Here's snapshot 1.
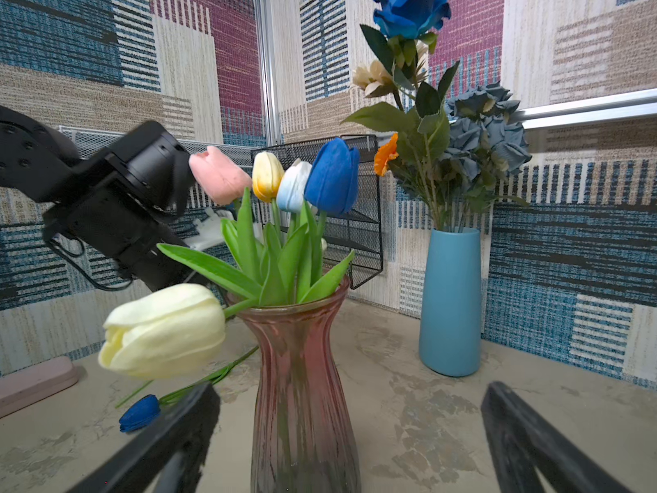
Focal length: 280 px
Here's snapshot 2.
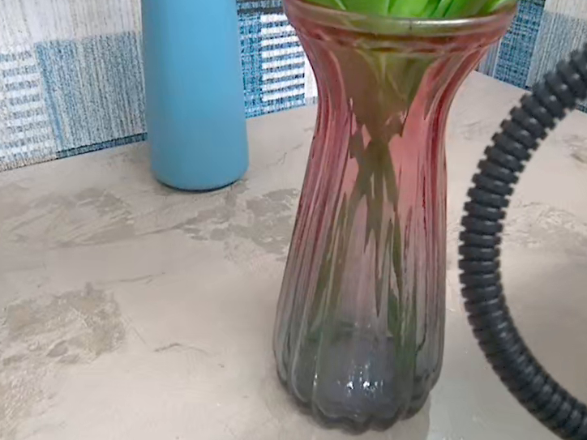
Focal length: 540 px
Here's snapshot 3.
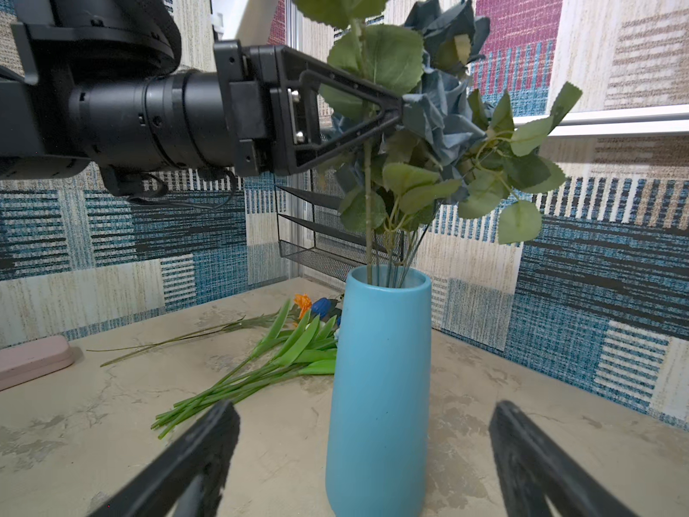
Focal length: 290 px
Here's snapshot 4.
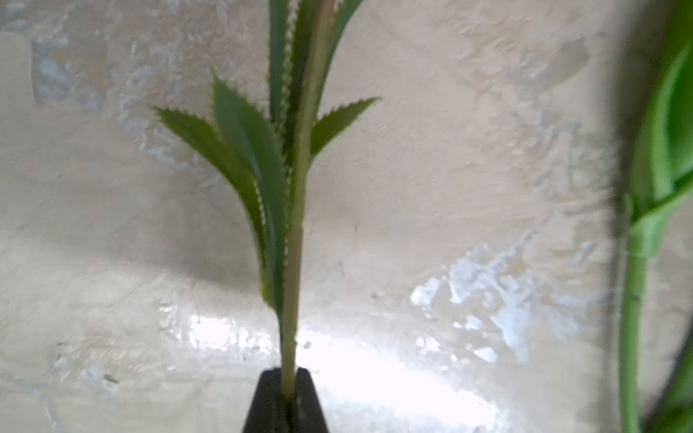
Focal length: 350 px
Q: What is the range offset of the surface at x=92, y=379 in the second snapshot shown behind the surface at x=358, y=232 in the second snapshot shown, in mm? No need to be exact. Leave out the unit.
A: 84
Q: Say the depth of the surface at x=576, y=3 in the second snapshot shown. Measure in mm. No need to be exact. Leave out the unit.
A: 808
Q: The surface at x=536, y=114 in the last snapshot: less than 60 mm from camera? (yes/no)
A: no
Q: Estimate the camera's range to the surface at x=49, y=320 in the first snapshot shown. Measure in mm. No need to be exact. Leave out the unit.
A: 597
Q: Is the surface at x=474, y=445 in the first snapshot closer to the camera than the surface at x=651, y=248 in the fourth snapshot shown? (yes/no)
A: no
